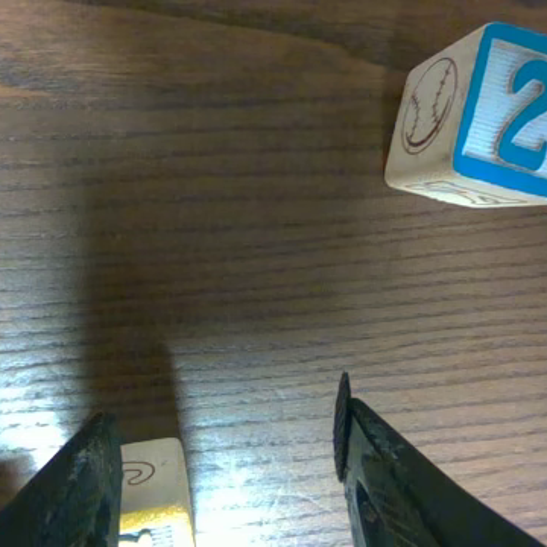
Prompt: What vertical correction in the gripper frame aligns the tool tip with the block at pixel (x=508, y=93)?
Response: Up: 6.3 cm.

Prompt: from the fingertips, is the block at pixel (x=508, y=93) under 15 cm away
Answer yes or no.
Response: Yes.

